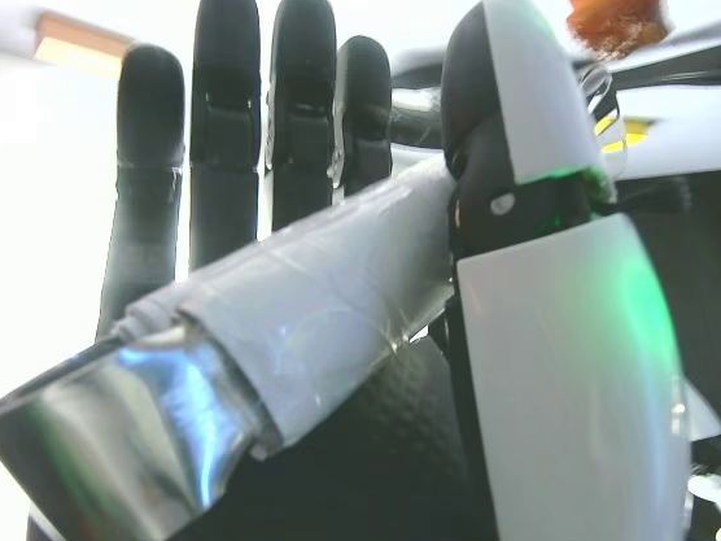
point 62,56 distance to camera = 9.2 in
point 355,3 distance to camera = 8.6 in
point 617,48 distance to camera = 7.3 in
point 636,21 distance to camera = 6.9 in
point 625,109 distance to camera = 13.7 in
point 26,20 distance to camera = 8.9 in
